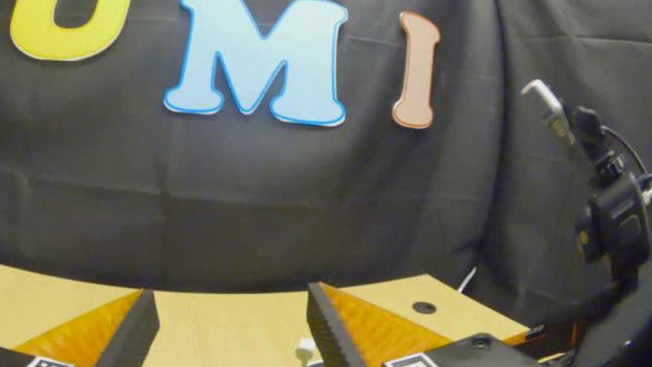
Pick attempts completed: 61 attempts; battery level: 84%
(1) Please compare the table at column 213, row 339 and the spot at column 281, row 206 and say which is nearer to the camera.
Solution: The table at column 213, row 339
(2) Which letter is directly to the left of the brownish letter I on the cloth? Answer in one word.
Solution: M
(3) Which is the far one, the spot at column 13, row 315 or the spot at column 484, row 70?
Solution: The spot at column 484, row 70
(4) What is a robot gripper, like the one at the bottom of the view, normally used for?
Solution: Grasping and holding objects
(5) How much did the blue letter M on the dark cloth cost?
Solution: Can't tell from the photo
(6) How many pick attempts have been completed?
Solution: 61 attempts
(7) depth from camera for the spot at column 433, row 86
I need it in mm.
Solution: About 842 millimeters
